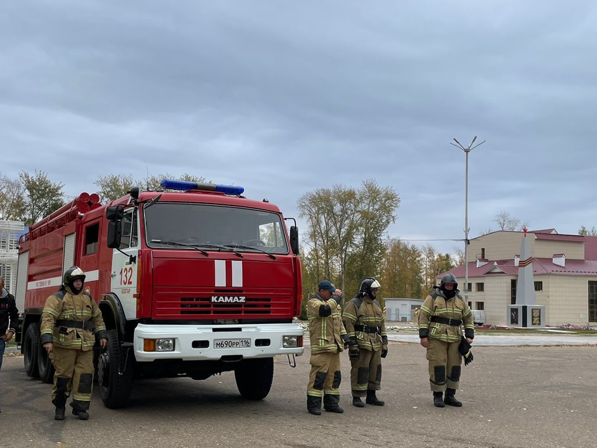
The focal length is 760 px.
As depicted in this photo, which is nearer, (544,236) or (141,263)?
(141,263)

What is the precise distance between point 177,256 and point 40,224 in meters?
6.21

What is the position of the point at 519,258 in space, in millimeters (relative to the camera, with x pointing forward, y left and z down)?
(63296, -18150, 2847)

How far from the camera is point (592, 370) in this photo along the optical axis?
693 inches

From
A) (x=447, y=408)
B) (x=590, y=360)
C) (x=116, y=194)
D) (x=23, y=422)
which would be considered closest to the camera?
(x=23, y=422)

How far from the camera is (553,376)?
1586 centimetres

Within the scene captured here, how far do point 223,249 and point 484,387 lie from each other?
20.8ft

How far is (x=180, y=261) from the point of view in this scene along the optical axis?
29.9 feet

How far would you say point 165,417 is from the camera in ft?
30.6

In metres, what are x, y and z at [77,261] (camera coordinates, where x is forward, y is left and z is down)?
(11.45, 3.40, 0.57)

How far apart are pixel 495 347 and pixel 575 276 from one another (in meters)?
38.5

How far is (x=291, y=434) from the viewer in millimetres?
8251

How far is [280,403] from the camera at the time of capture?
1087cm

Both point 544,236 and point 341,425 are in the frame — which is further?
point 544,236

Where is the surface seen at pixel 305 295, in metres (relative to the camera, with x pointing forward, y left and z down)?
(12.10, -0.11, 1.15)

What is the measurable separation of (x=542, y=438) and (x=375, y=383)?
9.94 feet

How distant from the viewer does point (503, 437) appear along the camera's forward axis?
27.6 feet

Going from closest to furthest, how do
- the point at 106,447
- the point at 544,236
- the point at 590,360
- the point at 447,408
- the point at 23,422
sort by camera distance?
the point at 106,447
the point at 23,422
the point at 447,408
the point at 590,360
the point at 544,236

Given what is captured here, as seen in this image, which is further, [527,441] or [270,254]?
[270,254]

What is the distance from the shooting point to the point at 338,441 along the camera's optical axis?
7905mm

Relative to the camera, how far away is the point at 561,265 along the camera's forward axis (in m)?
63.9

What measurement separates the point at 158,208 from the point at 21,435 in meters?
3.21

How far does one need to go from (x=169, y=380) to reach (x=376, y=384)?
469 centimetres
